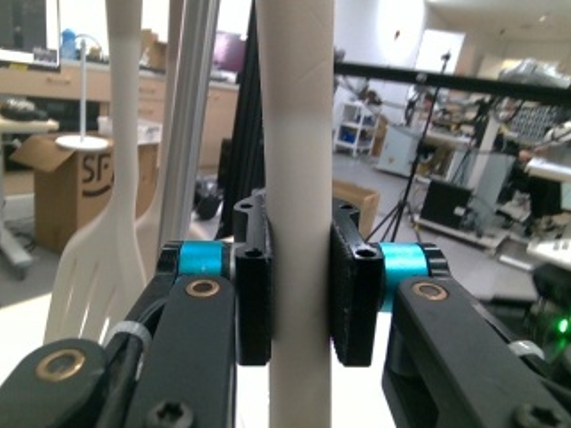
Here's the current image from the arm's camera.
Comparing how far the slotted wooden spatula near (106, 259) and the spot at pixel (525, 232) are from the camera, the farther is the spot at pixel (525, 232).
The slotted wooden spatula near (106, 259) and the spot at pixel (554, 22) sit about 5.39 m from each other.
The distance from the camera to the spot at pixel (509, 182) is 3.43 m.
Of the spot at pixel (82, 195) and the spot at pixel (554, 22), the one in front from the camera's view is the spot at pixel (82, 195).
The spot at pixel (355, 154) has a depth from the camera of 4.98 m.
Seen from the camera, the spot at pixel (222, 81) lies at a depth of 3.44 m.
